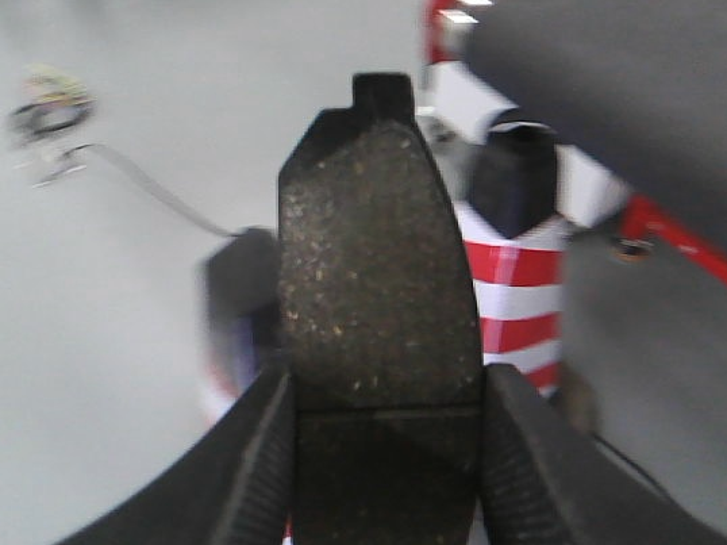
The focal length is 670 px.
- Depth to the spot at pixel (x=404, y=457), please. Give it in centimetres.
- 12.2 cm.
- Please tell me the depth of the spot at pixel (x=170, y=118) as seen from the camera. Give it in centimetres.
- That's 186.1 cm.
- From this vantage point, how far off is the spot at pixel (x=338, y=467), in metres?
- 0.122 m, roughly.
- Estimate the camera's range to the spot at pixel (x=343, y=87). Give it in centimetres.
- 196.1 cm, roughly.
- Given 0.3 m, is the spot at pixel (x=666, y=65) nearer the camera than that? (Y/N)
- N.
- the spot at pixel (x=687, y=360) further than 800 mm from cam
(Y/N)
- Y.
